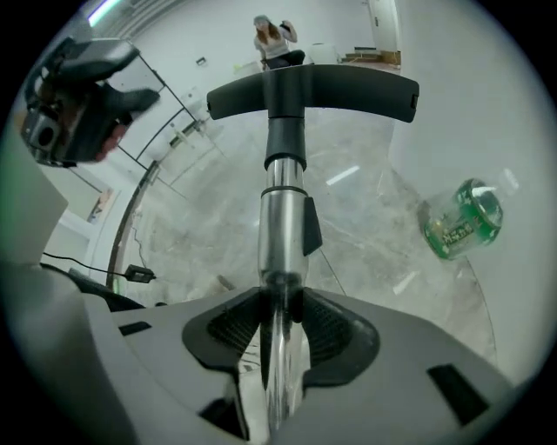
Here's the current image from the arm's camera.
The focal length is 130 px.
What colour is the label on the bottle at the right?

Green with white lettering

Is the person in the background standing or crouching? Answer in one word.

Crouching

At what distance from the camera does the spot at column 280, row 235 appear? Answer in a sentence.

It's 0.097 meters away.

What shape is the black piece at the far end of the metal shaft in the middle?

It is shaped like a T with a wide, slightly curved crossbar.

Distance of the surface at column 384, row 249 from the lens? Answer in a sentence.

It's about 0.226 meters away.

